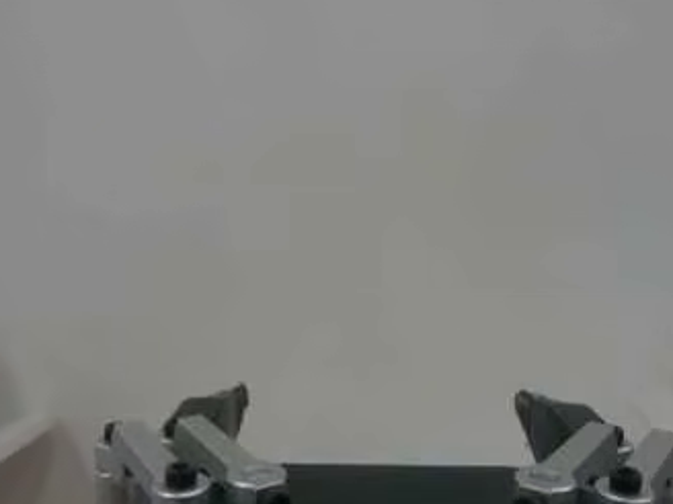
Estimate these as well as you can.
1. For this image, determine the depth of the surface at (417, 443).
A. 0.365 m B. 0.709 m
B
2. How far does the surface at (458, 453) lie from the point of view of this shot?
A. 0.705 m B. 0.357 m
A
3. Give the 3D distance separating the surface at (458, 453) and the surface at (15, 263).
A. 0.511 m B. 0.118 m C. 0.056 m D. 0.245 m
A
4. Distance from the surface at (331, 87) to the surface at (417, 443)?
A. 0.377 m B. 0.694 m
A
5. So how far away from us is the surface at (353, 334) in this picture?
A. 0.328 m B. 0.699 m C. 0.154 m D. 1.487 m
B
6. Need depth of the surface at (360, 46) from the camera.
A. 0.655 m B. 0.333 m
A
